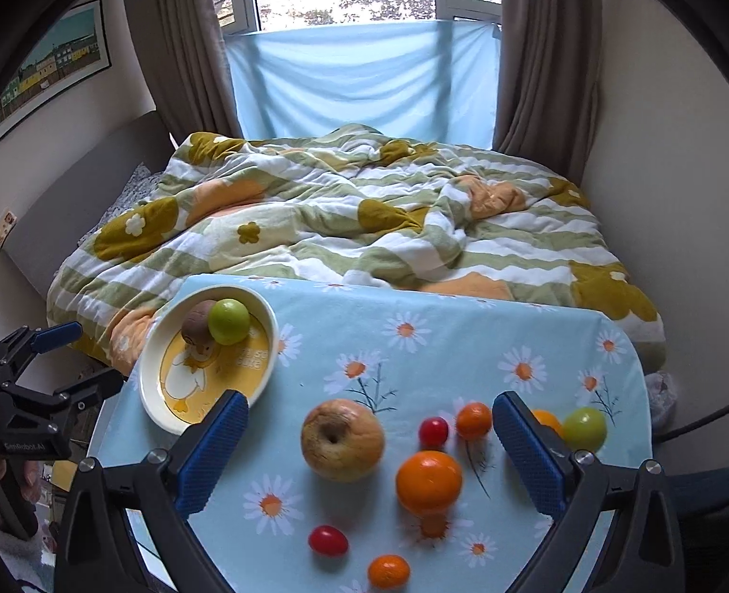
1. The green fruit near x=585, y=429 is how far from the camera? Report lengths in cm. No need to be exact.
19 cm, roughly.
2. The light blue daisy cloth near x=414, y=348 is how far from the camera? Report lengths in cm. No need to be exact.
32 cm, roughly.
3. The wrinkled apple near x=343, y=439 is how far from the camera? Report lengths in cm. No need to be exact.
21 cm, roughly.
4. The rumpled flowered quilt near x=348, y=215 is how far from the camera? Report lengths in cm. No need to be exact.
72 cm, roughly.
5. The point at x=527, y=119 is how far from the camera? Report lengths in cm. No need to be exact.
95 cm, roughly.
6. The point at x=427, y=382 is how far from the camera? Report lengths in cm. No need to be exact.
29 cm, roughly.
